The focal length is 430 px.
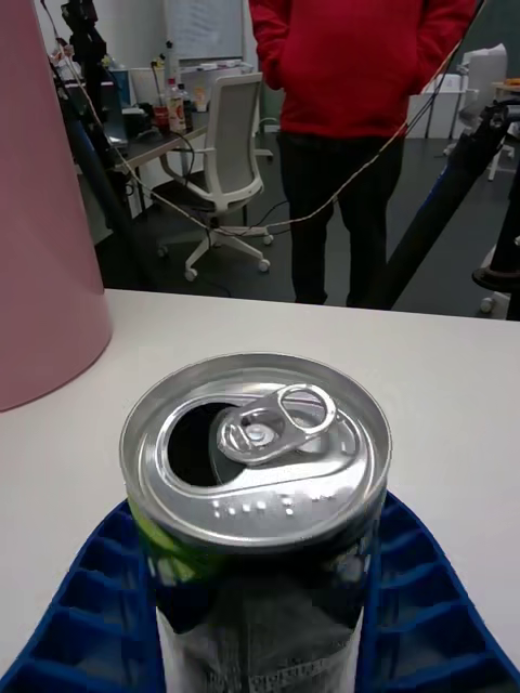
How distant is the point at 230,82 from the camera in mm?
1855

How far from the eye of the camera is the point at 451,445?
8.43 inches

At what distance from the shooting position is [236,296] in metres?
2.116

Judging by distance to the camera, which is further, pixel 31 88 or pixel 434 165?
pixel 434 165

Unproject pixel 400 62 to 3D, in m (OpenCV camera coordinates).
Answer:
(0.380, -0.759, 1.105)

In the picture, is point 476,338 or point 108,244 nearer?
point 476,338

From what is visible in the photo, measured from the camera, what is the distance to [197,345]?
0.972 ft

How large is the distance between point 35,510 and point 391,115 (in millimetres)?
1343

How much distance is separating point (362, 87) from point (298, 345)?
114.4 centimetres

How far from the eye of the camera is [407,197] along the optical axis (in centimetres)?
331.6

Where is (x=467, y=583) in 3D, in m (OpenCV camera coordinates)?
(0.080, 0.088, 0.159)

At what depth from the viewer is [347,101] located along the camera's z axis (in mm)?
1172

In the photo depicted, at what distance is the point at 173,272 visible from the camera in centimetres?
237.8

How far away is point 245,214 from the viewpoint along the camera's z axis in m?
3.092

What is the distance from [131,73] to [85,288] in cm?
263.6

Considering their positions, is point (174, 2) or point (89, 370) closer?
point (89, 370)

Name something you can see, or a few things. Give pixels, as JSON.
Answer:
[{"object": "dark can", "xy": [257, 509]}]

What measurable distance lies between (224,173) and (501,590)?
2217mm
